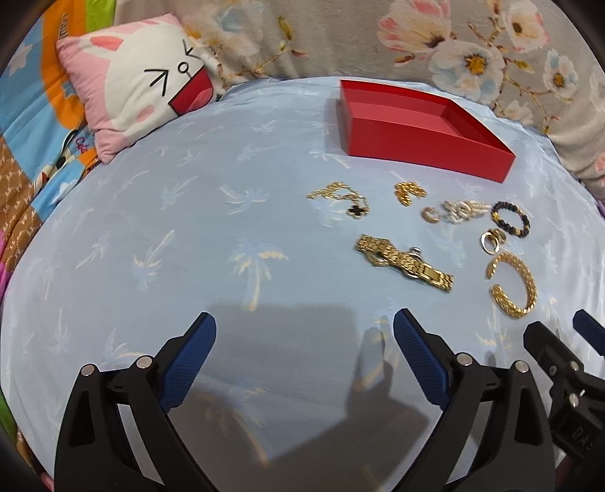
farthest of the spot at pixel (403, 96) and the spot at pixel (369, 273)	The spot at pixel (403, 96).
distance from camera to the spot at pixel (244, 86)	497 mm.
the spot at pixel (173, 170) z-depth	242 mm.
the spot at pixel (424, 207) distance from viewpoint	188 mm.
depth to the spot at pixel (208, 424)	88 mm.
